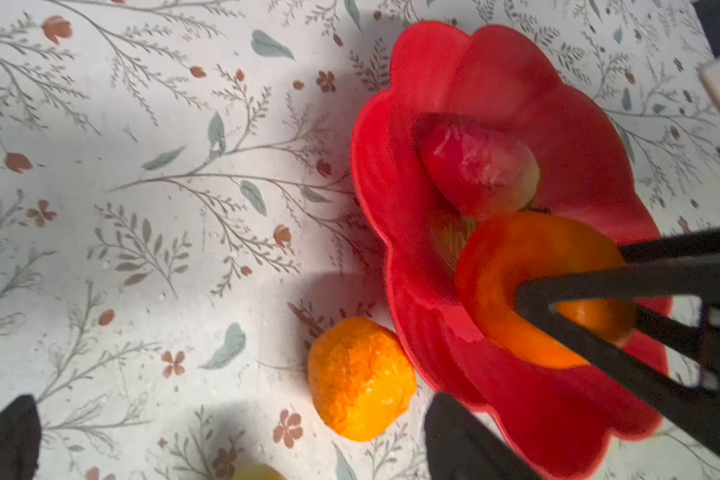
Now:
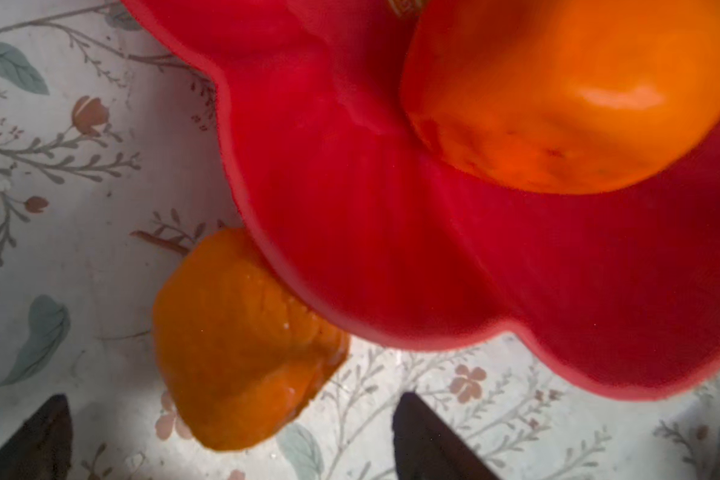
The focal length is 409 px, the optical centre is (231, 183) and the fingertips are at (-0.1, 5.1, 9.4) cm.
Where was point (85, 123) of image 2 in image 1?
[279, 238]
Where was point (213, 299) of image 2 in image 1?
[364, 345]
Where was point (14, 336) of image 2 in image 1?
[215, 341]
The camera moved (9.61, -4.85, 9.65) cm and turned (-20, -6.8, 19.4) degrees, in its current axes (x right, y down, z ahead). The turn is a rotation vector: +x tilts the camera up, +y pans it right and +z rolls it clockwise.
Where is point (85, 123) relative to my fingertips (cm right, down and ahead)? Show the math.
Same point in image 1: (279, 238)
Lens distortion: small
Without the rotation = (279, 238) rotated by (20, 6.8, -19.4) degrees = (322, 67)
Disparity in x = 322 − 85 = 237 px
Pixels from centre = 322 − 231 = 91 px
Depth = (focal length × move right − pixels from centre × move ahead) / disparity = (409 × 9.61 − 91 × 9.65) / 237 = (3930.49 − 878.15) / 237 = 3052.34 / 237 = 12.9 cm
Right of the camera = (x − centre x) × depth / focal length = (85 − 231) × 12.9 / 409 = -4.6 cm
Down from the camera = (y − centre y) × depth / focal length = (123 − 183) × 12.9 / 409 = -1.9 cm
From the fingertips = (right, down, depth) − fingertips = (-4.6, -1.9, 12.9) − (-0.1, 5.1, 9.4) = (-4.5, -7.0, 3.5) cm
Between the fingers? no
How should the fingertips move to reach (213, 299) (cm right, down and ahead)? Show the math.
Same point in image 1: (364, 345)
Lens distortion: small
Without the rotation = (364, 345) rotated by (20, 6.8, -19.4) degrees = (434, 141)
Disparity in x = 434 − 213 = 221 px
Pixels from centre = 434 − 231 = 203 px
Depth = (focal length × move right − pixels from centre × move ahead) / disparity = (409 × 9.61 − 203 × 9.65) / 221 = (3930.49 − 1958.95) / 221 = 1971.54 / 221 = 8.9 cm
Right of the camera = (x − centre x) × depth / focal length = (213 − 231) × 8.9 / 409 = -0.4 cm
Down from the camera = (y − centre y) × depth / focal length = (299 − 183) × 8.9 / 409 = 2.5 cm
From the fingertips = (right, down, depth) − fingertips = (-0.4, 2.5, 8.9) − (-0.1, 5.1, 9.4) = (-0.3, -2.6, -0.5) cm
Between the fingers? no
